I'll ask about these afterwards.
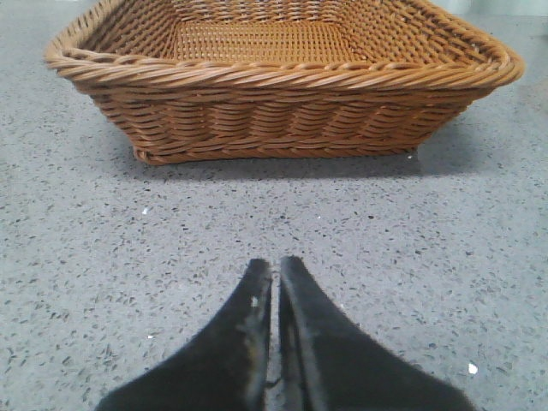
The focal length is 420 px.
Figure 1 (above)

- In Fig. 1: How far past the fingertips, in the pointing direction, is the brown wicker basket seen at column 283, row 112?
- about 11.7 centimetres
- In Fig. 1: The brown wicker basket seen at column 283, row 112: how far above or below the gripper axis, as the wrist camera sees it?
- 3.3 centimetres up
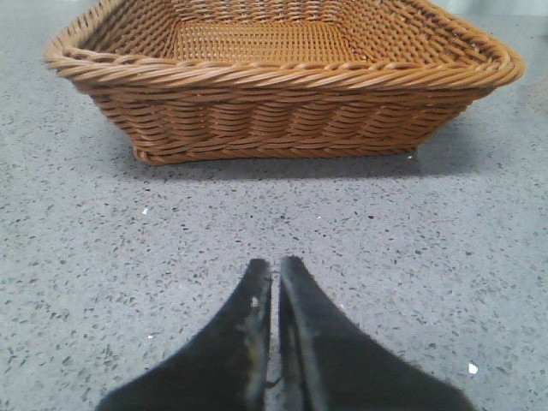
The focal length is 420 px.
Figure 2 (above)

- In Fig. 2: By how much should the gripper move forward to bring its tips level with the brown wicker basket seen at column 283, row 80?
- about 9.9 centimetres
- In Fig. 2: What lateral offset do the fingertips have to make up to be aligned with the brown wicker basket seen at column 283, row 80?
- 0.6 centimetres to the right
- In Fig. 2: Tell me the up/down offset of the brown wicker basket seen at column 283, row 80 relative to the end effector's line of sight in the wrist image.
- 5.0 centimetres up
